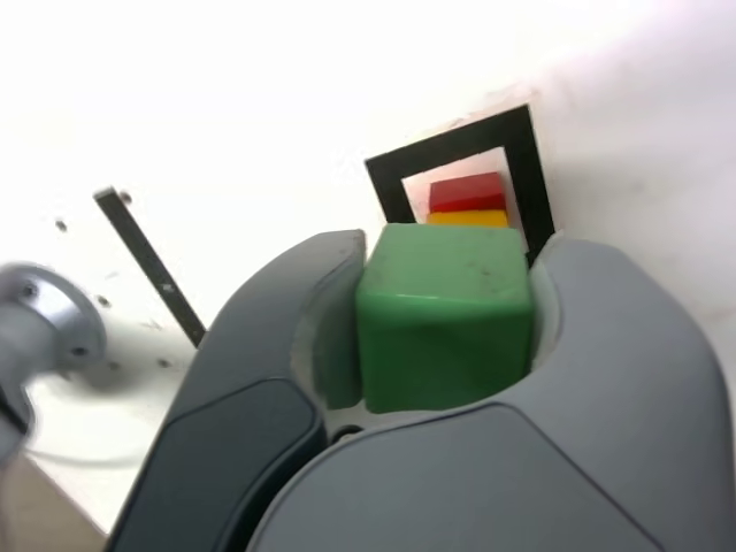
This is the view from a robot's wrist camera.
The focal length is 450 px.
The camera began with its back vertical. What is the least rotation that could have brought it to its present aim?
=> 60°
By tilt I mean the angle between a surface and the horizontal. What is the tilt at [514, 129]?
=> 1°
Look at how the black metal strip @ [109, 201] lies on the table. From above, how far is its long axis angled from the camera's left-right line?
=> 68°
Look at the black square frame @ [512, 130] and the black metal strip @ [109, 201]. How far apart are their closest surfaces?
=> 17.2 centimetres
